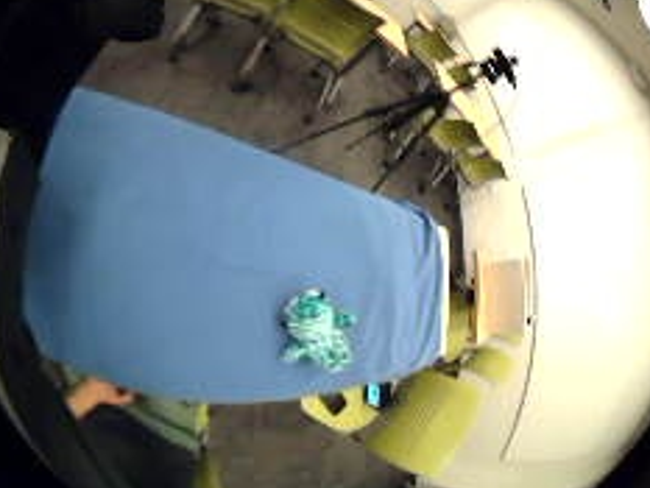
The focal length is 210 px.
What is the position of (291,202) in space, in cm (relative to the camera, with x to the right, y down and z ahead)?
(-6.3, -7.8, 38.7)

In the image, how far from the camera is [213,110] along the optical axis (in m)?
0.98

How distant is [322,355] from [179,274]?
0.27m

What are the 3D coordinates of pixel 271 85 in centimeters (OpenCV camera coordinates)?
(-37.0, -109.3, 119.4)

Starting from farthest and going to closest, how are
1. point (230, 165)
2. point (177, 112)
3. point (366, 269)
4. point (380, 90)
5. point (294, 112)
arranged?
1. point (380, 90)
2. point (294, 112)
3. point (177, 112)
4. point (366, 269)
5. point (230, 165)

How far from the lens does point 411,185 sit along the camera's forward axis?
177.8 centimetres

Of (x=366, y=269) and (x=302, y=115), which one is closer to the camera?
(x=366, y=269)

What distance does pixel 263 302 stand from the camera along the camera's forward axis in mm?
339

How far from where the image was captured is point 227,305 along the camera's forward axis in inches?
12.06

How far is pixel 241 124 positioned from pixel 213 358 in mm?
1212

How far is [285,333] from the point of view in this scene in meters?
0.35

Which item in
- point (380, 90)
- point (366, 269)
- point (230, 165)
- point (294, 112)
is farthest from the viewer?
point (380, 90)

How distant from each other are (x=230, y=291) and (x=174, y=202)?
164mm

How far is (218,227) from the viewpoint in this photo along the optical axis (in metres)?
0.31

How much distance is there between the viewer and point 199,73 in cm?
93.3

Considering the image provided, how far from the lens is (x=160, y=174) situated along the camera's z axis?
263 mm

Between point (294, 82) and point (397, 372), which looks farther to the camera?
point (294, 82)

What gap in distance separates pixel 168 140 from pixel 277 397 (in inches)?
18.99

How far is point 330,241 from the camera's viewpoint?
1.389 feet

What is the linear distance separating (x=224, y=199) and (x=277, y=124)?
1.10 m

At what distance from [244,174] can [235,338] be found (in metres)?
0.28

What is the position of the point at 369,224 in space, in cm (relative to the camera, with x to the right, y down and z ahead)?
(10.4, -4.5, 48.4)
